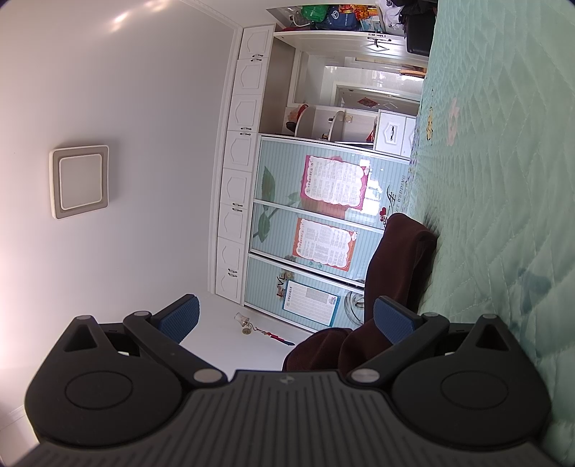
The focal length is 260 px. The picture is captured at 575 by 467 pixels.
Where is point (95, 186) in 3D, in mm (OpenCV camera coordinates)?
(-1459, -353, 1641)

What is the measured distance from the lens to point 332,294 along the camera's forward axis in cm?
285.7

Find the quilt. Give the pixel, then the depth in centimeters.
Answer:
[503, 180], 9.9 centimeters

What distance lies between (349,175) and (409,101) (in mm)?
1418

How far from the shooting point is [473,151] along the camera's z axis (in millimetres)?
153

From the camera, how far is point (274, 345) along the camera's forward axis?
2.775m

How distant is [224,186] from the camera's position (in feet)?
9.962

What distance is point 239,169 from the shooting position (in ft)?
9.568

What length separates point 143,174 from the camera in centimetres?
212.5

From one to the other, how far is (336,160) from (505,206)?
2.518 meters

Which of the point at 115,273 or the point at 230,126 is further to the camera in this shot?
the point at 230,126

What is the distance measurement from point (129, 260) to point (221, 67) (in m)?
2.269

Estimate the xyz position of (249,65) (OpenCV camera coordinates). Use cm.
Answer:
(-42.7, -188.2, 256.3)

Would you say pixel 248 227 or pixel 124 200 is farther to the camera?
pixel 248 227

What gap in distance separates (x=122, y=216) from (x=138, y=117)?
0.875m

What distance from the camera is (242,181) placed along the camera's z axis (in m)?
2.937

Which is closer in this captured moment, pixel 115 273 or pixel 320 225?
pixel 115 273

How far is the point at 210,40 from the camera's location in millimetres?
2224
